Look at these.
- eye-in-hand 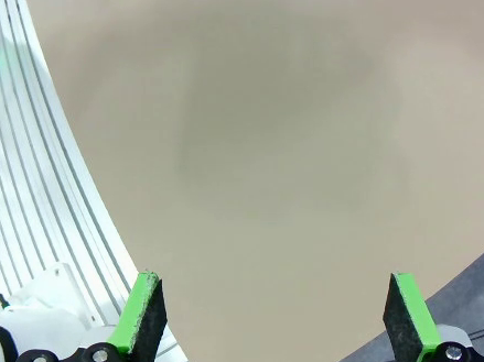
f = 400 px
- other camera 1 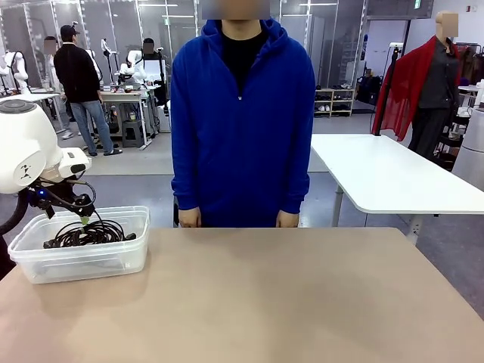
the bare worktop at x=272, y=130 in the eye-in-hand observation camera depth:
420 mm.
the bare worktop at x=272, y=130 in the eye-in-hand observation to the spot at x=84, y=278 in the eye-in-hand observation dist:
368 mm.
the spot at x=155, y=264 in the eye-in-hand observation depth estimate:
401 mm.
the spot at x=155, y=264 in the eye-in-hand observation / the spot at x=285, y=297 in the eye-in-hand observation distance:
137 mm.
